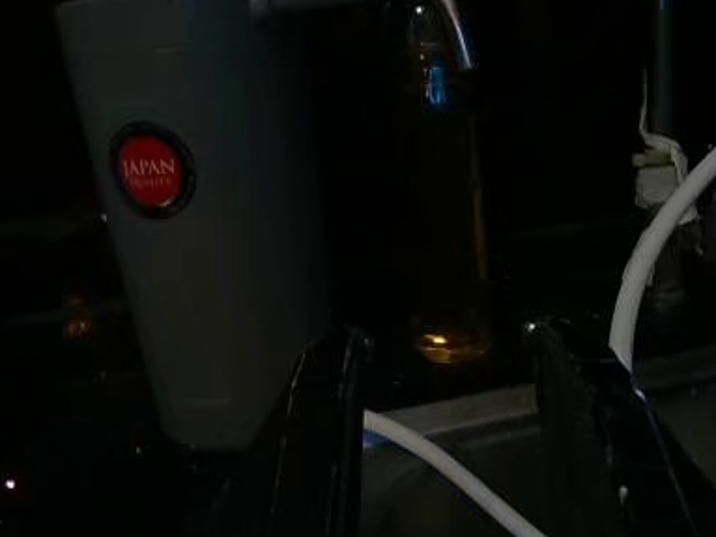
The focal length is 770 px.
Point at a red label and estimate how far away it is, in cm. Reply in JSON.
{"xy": [152, 169], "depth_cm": 36.6}
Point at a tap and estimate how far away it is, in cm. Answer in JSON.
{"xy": [272, 0], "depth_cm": 35.5}
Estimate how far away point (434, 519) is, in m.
0.429
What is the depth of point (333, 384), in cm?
8.9
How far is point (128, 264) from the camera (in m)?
0.399
